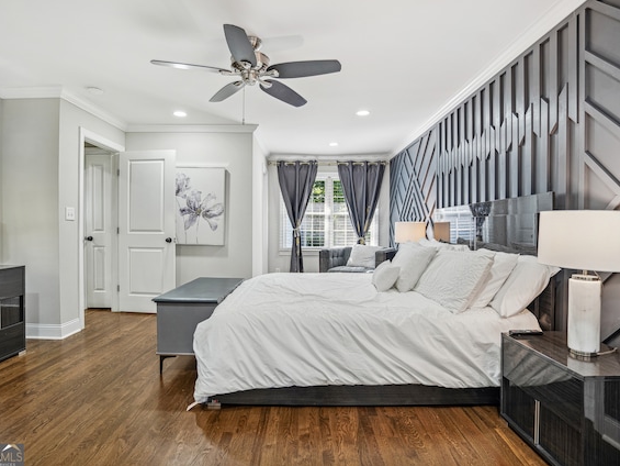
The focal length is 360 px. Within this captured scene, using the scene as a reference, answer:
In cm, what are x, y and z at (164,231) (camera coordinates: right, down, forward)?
(-189, -2, 459)

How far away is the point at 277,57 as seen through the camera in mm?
2850

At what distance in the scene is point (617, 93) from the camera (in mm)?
1838

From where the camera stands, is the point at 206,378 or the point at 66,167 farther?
the point at 66,167

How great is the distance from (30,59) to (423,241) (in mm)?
4044

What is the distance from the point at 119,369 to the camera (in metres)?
2.82

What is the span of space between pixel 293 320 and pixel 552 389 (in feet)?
4.39

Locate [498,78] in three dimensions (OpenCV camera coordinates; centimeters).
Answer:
(150, -123, 286)

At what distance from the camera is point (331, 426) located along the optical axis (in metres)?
2.04

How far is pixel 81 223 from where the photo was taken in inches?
154

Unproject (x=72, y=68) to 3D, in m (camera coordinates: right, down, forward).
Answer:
(-2.05, -1.42, 3.06)

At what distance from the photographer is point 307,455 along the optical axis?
1779 mm

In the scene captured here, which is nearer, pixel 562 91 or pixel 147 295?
pixel 562 91

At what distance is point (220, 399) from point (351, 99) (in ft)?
9.96

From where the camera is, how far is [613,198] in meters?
1.86

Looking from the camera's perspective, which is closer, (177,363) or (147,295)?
(177,363)

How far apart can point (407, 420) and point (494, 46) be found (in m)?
2.64

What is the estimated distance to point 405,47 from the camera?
8.76 ft

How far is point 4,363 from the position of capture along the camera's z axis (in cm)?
293

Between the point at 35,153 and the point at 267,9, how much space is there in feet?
9.51

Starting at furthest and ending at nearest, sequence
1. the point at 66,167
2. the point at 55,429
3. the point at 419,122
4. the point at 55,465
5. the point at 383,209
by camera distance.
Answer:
1. the point at 383,209
2. the point at 419,122
3. the point at 66,167
4. the point at 55,429
5. the point at 55,465

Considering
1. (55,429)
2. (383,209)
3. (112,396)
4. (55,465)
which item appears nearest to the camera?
(55,465)

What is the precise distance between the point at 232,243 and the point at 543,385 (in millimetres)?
3759
